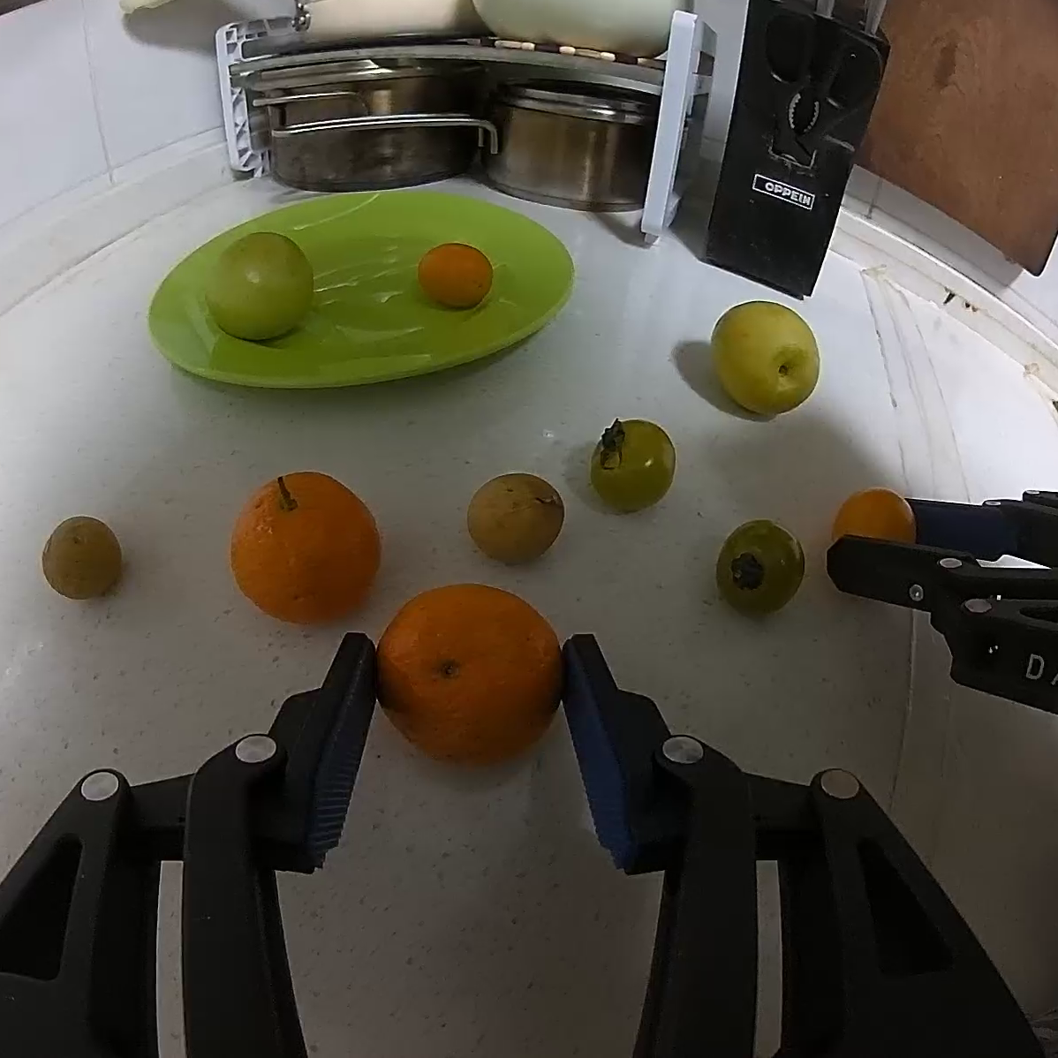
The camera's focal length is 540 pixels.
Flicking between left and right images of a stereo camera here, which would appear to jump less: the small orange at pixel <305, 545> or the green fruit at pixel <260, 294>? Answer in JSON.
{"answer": "the green fruit"}
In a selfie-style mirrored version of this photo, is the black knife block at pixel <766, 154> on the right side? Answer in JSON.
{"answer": "no"}
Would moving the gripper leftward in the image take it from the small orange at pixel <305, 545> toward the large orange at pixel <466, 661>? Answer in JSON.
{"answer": "no"}
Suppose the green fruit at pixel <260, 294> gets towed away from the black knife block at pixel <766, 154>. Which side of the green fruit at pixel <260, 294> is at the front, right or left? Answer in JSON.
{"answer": "left"}
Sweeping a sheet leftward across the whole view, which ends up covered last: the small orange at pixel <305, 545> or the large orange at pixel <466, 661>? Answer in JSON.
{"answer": "the small orange"}
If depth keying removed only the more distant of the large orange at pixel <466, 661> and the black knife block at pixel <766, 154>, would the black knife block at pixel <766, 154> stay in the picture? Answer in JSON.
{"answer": "no"}
